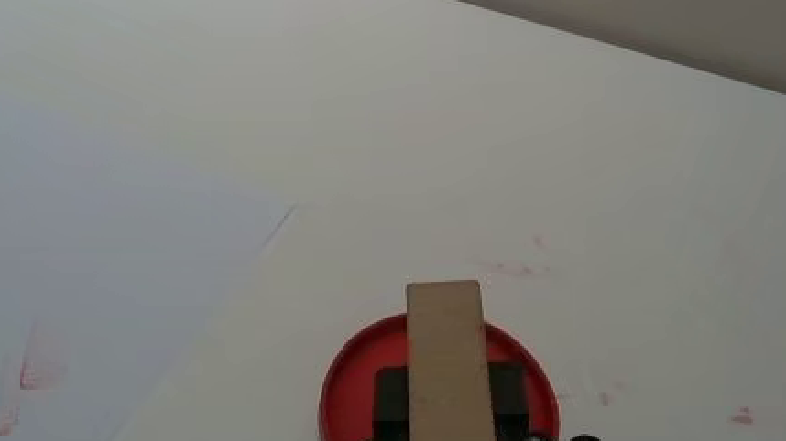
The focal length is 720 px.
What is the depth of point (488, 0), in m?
0.406
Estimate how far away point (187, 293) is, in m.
0.237
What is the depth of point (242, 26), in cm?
35.6
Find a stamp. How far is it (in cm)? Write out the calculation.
Position in the image: (449, 394)
Endpoints: (409, 398), (489, 394)
Size in the image = √((489 - 409)² + (398 - 394)²) = 80 px
Real size ≈ 1.8 cm
Depth = focal length × real size / size in the image = 720 × 1.8 / 80 = 16.2 cm
